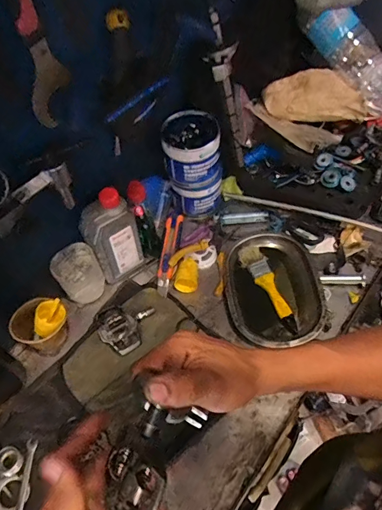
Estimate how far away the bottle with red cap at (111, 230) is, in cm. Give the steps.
Edge pixels: (100, 191), (141, 266)
Actual size ≈ 14.4 cm
Apparent size = sqrt((141 - 100)^2 + (266 - 191)^2) = 85 px
Focal length ≈ 390 px
Distance from the camera = focal length * actual size / apparent size = 390 * 14.4 / 85 = 66.1 cm
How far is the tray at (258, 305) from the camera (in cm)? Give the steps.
Edge pixels: (275, 233), (275, 348)
Actual size ≈ 20.5 cm
Apparent size = 348 - 233 = 115 px
Distance from the camera = focal length * actual size / apparent size = 390 * 20.5 / 115 = 69.5 cm
